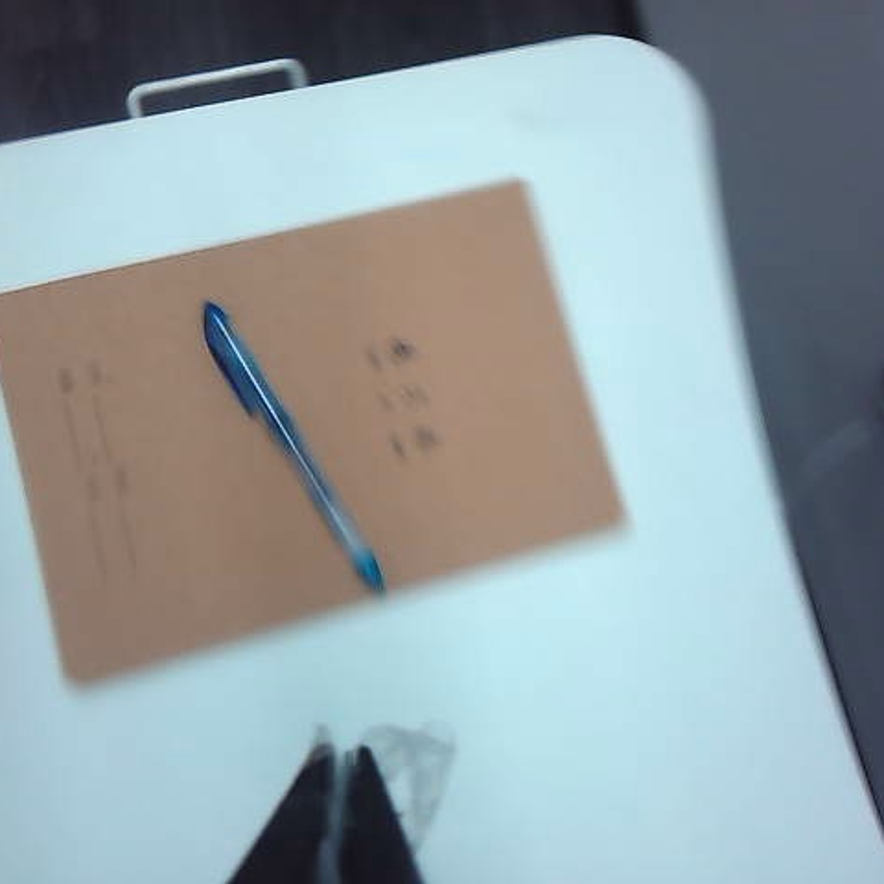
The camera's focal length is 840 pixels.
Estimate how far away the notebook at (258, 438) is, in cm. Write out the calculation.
True size ≈ 25.3 cm
Edges: (28, 490), (578, 367)
Size in the image = √((578 - 28)² + (490 - 367)²) = 564 px
Depth = focal length · true size / size in the image = 840 · 25.3 / 564 = 37.7 cm
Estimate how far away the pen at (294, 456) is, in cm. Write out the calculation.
True size ≈ 15.0 cm
Edges: (202, 308), (378, 591)
Size in the image = √((378 - 202)² + (591 - 308)²) = 333 px
Depth = focal length · true size / size in the image = 840 · 15.0 / 333 = 37.8 cm
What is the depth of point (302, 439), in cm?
37.7
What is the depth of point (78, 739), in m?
0.353
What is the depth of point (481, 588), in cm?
37.9
